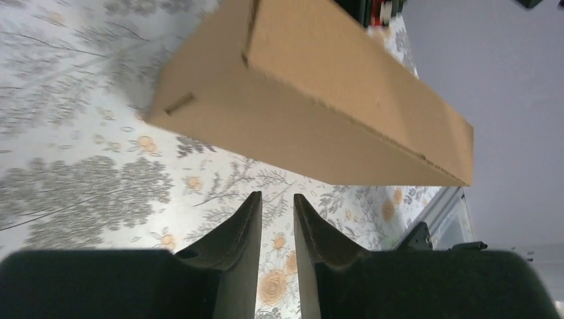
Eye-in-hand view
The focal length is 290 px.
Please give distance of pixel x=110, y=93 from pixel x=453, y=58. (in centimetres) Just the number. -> 62.9
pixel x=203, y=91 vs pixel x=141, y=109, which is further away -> pixel x=141, y=109
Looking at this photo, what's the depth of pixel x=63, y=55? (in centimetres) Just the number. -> 23.1
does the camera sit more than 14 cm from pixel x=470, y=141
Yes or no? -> yes
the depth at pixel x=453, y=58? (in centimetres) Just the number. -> 58.9
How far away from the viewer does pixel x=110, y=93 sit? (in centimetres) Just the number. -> 25.1
